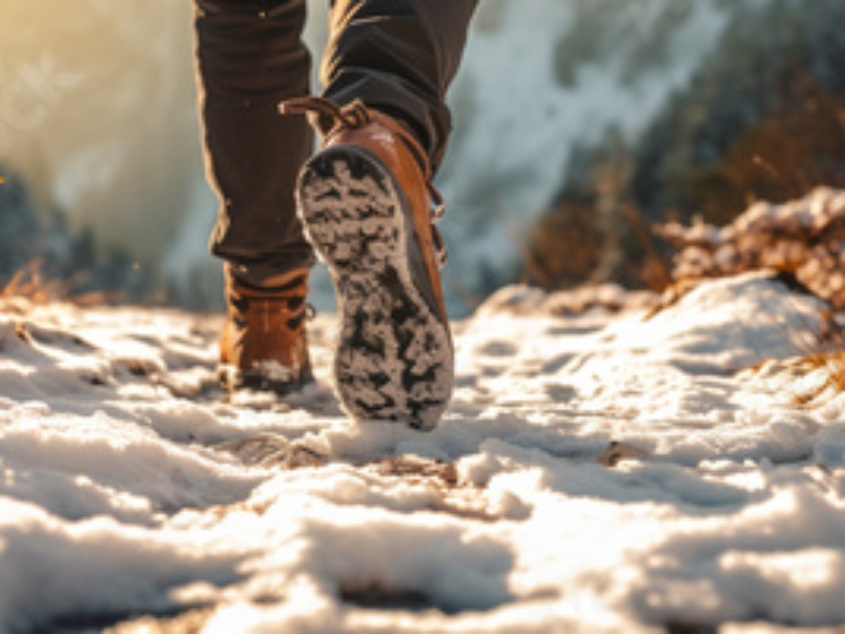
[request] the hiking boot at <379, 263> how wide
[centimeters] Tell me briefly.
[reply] The hiking boot at <379, 263> is roughly 9.6cm across.
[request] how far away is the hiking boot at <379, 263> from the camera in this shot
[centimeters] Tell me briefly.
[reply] The hiking boot at <379, 263> appears at a camera distance of 86.6cm.
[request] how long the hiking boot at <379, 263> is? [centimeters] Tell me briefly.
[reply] The maximum extent of the hiking boot at <379, 263> is roughly 28.0cm.
